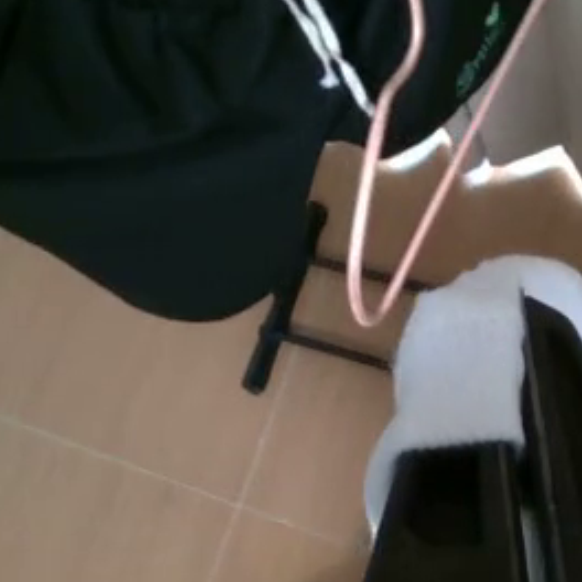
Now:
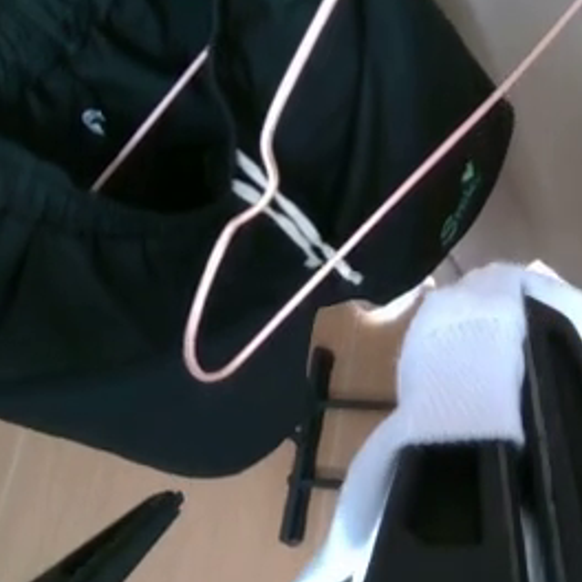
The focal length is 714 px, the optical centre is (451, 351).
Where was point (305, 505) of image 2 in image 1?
[272, 357]
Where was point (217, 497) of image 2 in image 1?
[187, 332]
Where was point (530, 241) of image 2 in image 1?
[554, 126]
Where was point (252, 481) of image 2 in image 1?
[225, 324]
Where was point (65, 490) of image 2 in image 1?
[34, 297]
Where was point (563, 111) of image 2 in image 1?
out of view
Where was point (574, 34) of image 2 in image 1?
out of view
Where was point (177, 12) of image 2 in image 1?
out of view
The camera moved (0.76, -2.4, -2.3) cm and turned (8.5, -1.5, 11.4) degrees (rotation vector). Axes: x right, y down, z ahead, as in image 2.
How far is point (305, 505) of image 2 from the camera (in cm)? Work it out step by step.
Match in image 1: (272, 357)
Lens distortion: small
Without the rotation = (272, 357) rotated by (-8.5, 1.5, -11.4) degrees = (304, 497)
Shift in y = 497 - 505 = -8 px, too small to triangulate
Depth ~ 142.7 cm
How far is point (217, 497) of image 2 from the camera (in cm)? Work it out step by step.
Match in image 1: (187, 332)
Lens distortion: small
Without the rotation = (187, 332) rotated by (-8.5, 1.5, -11.4) degrees = (217, 488)
Shift in y = 488 - 497 = -9 px, too small to triangulate
Depth ~ 149.9 cm
